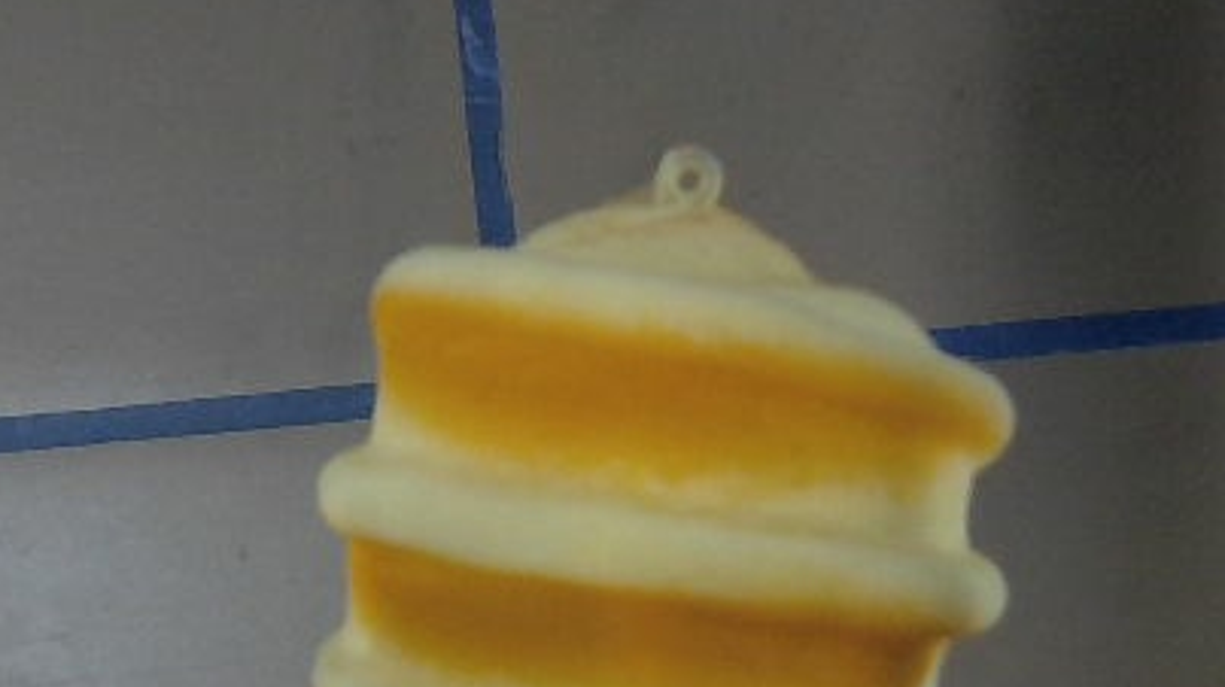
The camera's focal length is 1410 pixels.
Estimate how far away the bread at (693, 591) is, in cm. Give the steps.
Actual size ≈ 5.6 cm
Opposite edges: (347, 581), (1004, 601)
Size in pixels = √((1004 - 347)² + (601 - 581)²) = 657 px
Depth = focal length · actual size / size in pixels = 1410 · 5.6 / 657 = 12.0 cm
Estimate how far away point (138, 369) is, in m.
0.39
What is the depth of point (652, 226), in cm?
12.3
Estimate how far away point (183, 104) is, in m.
0.38
